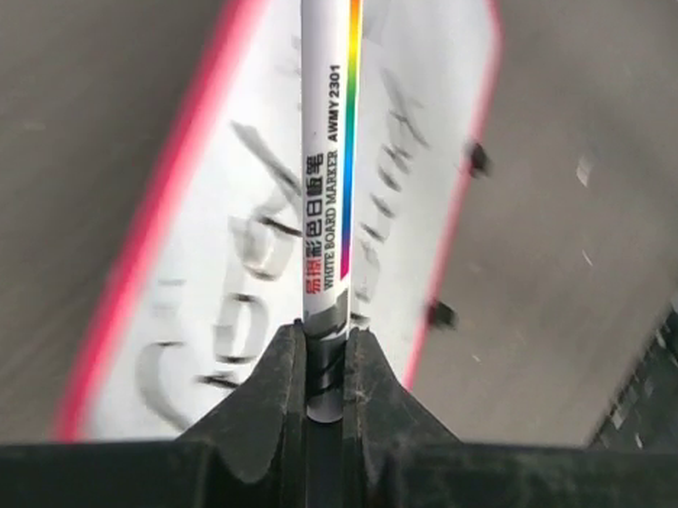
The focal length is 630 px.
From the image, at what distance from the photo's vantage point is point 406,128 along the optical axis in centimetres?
40.8

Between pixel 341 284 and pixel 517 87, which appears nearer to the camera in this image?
pixel 341 284

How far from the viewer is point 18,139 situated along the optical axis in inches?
17.08

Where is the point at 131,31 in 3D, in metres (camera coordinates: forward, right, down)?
(0.481, -0.160, -0.172)

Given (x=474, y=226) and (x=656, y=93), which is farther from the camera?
(x=656, y=93)

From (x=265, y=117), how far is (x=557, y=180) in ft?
1.332

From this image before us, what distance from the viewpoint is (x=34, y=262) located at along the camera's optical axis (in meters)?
0.419

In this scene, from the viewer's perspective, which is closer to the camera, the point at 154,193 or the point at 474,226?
the point at 154,193

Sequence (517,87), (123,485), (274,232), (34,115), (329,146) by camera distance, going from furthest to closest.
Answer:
(517,87) > (34,115) > (274,232) > (329,146) > (123,485)

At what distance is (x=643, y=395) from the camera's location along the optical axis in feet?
1.878

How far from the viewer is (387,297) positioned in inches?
16.37

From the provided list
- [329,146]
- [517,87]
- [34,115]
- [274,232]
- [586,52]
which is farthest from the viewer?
[586,52]

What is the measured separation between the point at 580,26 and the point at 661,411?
395mm

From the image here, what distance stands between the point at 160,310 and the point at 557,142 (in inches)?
19.22

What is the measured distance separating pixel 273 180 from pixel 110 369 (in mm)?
111

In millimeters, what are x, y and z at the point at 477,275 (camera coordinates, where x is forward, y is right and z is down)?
(542, 119, 19)

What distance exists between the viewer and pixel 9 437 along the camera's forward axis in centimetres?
38.9

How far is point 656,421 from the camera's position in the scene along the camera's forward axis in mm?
570

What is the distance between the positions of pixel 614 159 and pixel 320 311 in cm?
58.8

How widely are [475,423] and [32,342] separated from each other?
0.338 m

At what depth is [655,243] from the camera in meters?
0.624

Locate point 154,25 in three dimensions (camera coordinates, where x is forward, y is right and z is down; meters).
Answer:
(0.488, -0.145, -0.179)

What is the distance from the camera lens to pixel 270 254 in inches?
11.27
